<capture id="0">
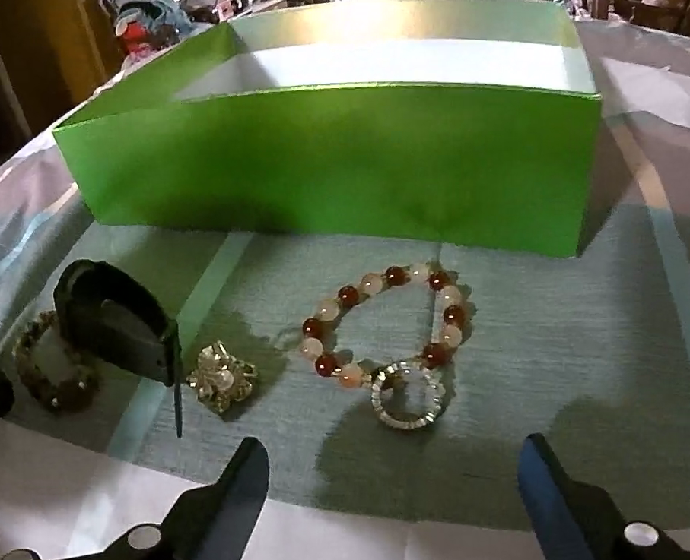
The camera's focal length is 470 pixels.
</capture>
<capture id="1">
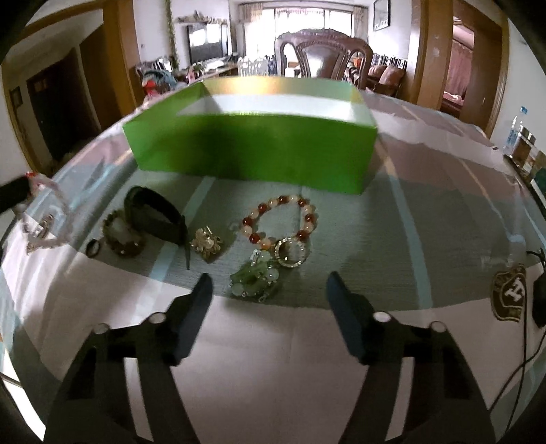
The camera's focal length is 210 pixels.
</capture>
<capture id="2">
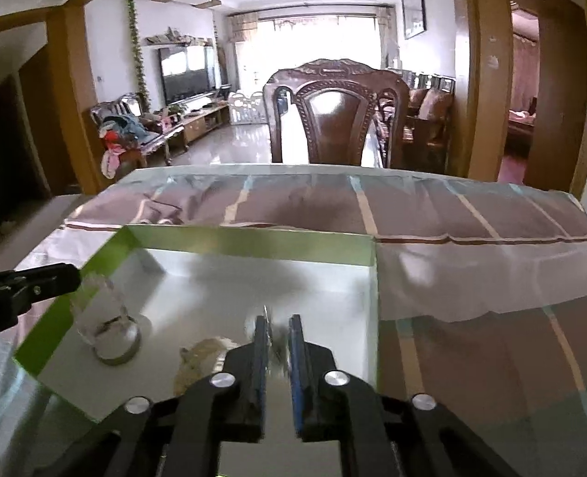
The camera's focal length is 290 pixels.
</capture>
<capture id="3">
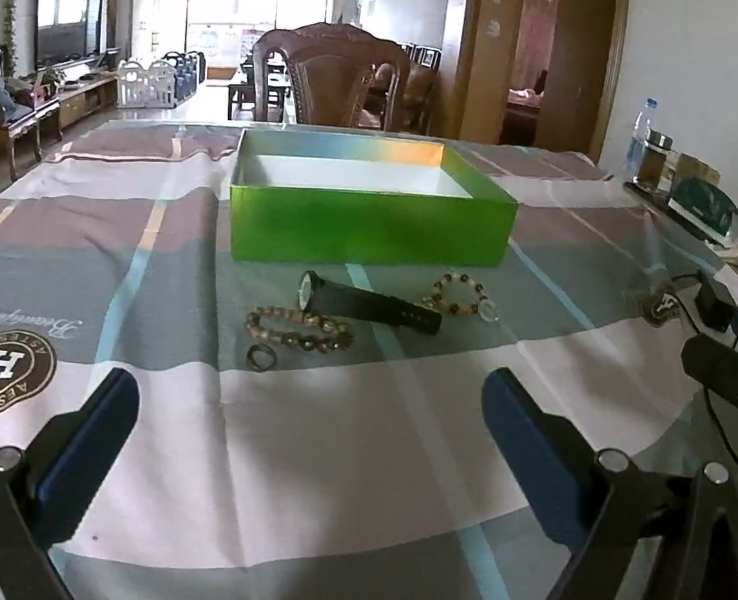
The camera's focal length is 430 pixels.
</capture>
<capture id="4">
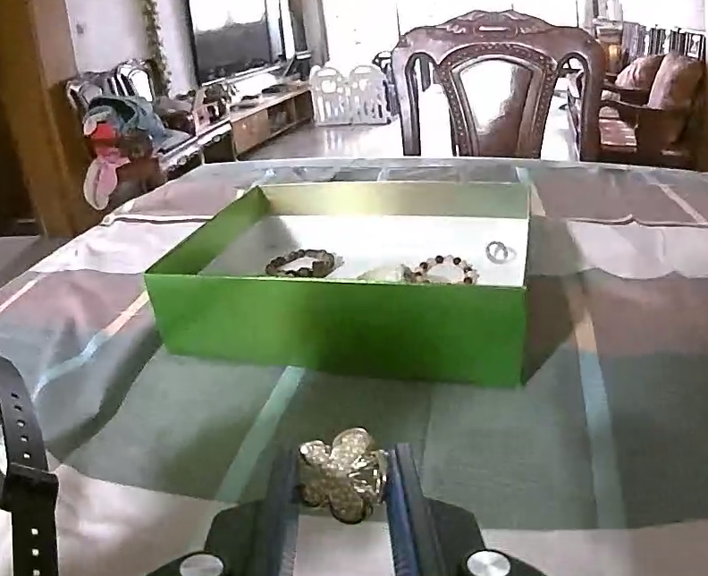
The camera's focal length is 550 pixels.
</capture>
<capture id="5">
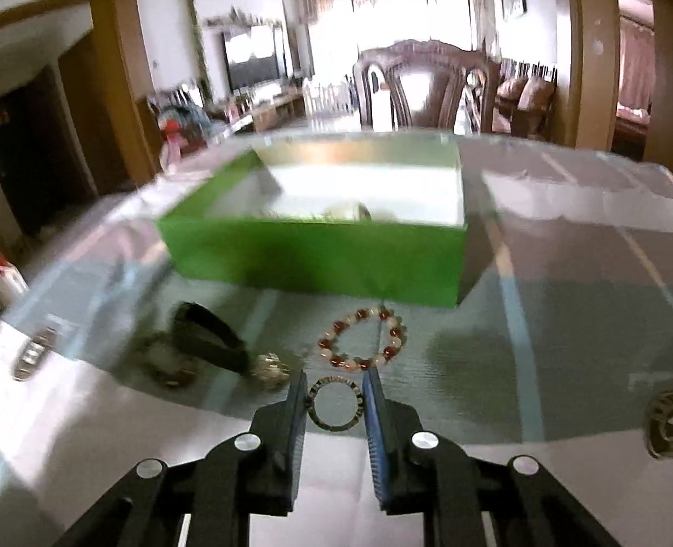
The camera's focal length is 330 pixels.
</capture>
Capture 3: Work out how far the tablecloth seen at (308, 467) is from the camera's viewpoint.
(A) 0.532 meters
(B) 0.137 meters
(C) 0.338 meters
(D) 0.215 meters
D
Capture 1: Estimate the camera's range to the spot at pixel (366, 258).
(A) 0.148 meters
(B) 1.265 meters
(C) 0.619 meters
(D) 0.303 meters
A
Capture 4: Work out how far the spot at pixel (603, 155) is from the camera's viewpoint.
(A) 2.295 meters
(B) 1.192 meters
A
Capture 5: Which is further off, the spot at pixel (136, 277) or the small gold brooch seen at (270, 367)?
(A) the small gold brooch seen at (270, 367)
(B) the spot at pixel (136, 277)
B
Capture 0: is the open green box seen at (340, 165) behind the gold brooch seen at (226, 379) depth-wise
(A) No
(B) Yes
B
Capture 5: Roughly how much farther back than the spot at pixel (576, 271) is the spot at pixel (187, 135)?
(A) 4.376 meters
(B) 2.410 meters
B
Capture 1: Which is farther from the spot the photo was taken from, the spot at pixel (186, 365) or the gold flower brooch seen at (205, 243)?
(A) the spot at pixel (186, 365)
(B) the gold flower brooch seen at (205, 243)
B
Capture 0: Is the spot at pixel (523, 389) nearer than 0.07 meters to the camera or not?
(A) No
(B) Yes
A
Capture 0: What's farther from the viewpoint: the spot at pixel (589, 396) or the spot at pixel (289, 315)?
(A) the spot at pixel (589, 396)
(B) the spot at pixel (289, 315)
B
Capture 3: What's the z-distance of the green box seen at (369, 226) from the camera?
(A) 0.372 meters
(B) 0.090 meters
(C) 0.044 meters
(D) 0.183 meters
A
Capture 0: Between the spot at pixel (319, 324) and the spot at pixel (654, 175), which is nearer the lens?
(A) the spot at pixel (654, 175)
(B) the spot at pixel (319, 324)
B
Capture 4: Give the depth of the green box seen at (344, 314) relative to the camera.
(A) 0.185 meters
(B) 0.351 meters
B
